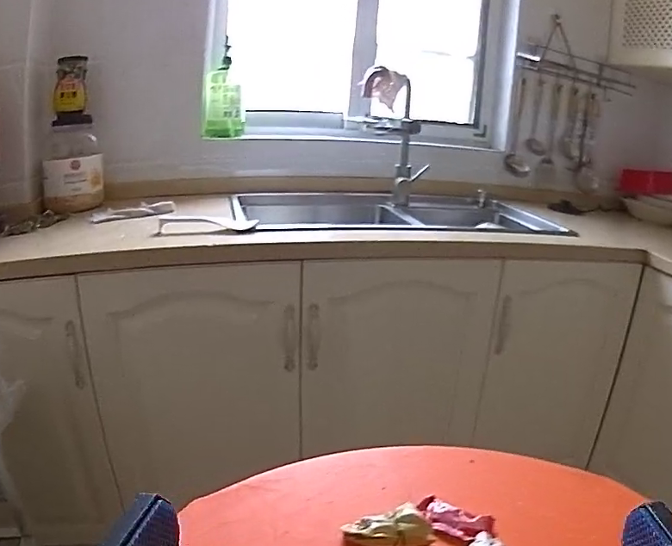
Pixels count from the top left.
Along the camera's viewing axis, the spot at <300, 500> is 475mm out.
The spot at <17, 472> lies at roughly 1035mm from the camera.
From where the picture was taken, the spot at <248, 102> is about 1547mm away.
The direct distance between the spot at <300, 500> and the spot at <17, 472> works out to 910mm.
